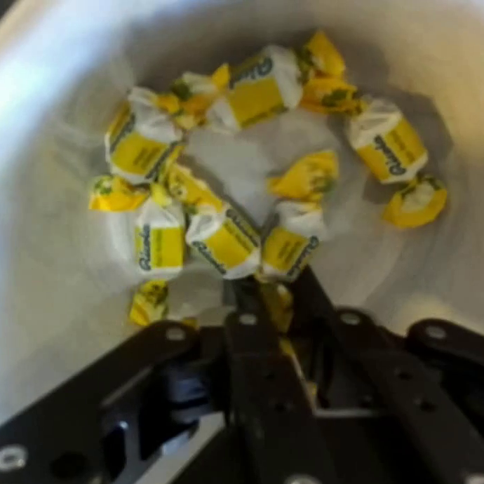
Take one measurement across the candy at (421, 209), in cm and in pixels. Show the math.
Physical span ≈ 1.3 cm
Opposite edges: (401, 189), (432, 220)
Span in the image = sqrt((432 - 401)^2 + (220 - 189)^2) = 44 px
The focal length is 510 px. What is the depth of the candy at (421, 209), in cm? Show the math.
Distance from the camera = focal length * physical span / span in the image = 510 * 1.3 / 44 = 15.1 cm
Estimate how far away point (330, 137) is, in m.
0.15
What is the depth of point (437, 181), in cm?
15.0
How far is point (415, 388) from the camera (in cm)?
9.4
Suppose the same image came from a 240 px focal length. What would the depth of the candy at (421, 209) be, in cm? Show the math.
Distance from the camera = focal length * physical span / span in the image = 240 * 1.3 / 44 = 7.1 cm
